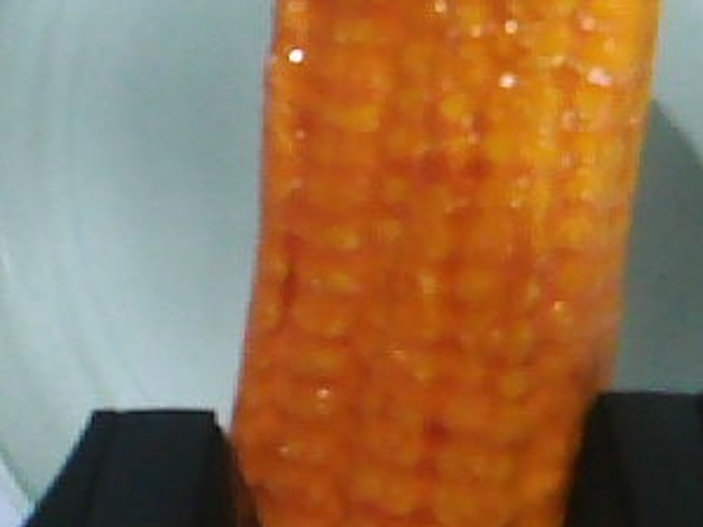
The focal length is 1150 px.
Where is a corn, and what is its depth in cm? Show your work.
Position in the image: (462, 76)
Edges: (260, 190), (625, 228)
Apparent span = √((625 − 260)² + (228 − 190)²) = 367 px
True span ≈ 3.5 cm
Depth = focal length × true span / apparent span = 1150 × 3.5 / 367 = 11.0 cm
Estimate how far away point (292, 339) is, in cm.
10.9
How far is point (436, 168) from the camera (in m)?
0.103
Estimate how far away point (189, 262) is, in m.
0.221
